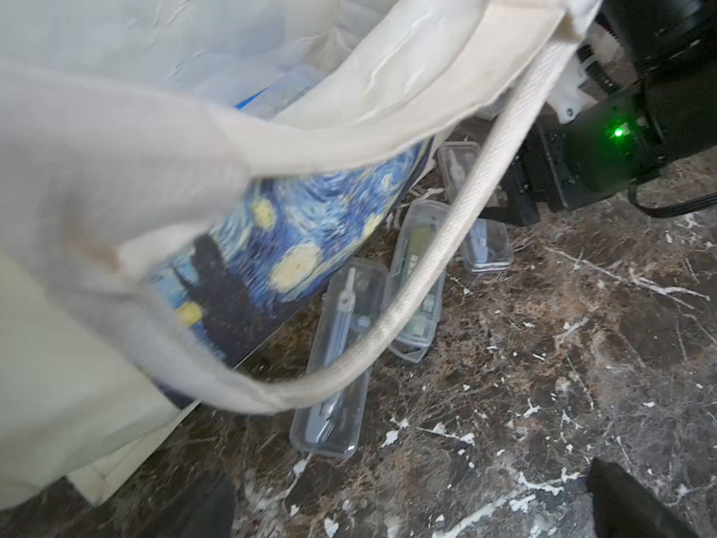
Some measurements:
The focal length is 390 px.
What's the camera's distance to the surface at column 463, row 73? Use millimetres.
128 millimetres.
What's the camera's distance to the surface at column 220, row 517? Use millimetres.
94 millimetres.
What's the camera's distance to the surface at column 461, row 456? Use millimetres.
271 millimetres.
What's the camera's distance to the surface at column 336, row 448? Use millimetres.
255 millimetres.
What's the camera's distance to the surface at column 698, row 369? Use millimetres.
307 millimetres.
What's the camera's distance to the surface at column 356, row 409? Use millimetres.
268 millimetres.
